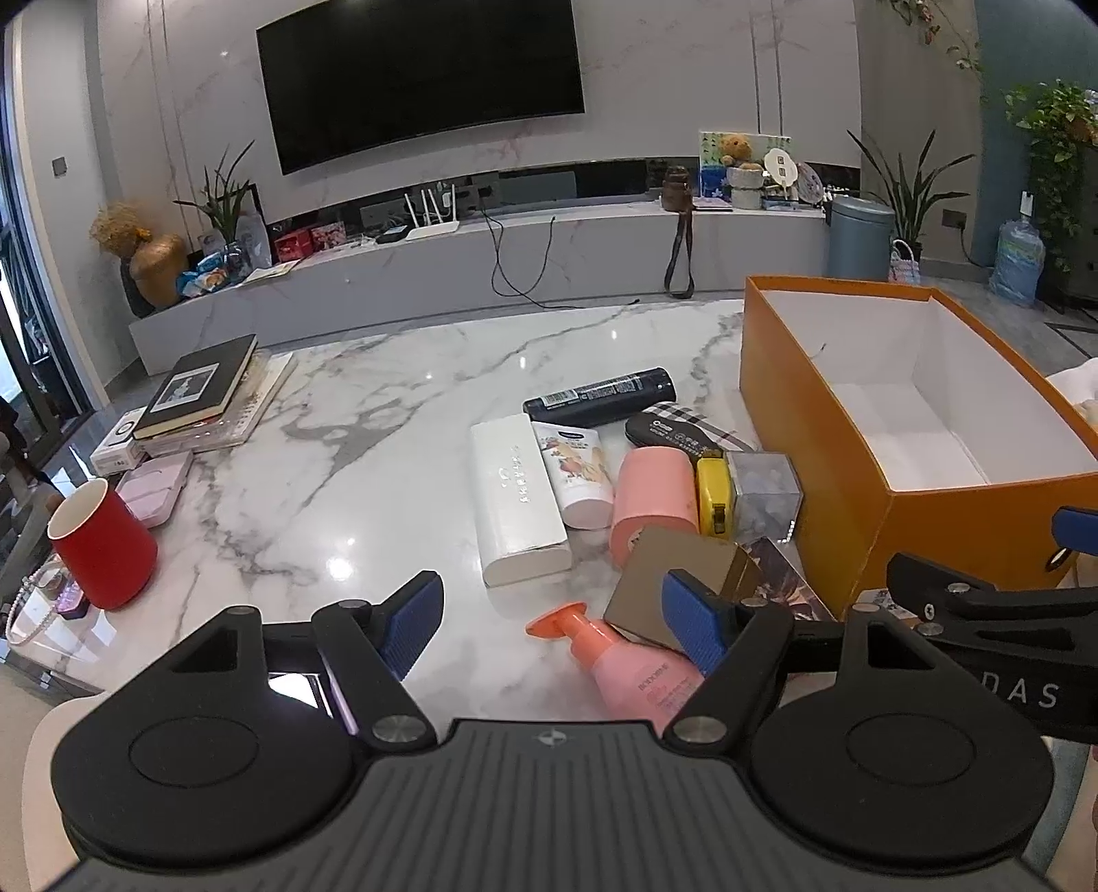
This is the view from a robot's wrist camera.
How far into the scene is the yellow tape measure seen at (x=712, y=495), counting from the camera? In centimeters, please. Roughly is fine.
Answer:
30 cm
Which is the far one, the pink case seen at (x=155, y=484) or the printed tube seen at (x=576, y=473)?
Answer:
the pink case
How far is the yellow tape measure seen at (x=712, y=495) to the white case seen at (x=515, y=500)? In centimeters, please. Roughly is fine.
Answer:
13 cm
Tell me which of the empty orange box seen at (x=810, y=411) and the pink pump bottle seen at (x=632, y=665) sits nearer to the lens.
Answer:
the pink pump bottle
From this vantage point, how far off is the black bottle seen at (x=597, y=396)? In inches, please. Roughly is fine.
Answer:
18 in
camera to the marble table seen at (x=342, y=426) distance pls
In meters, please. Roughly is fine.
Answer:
0.51 m
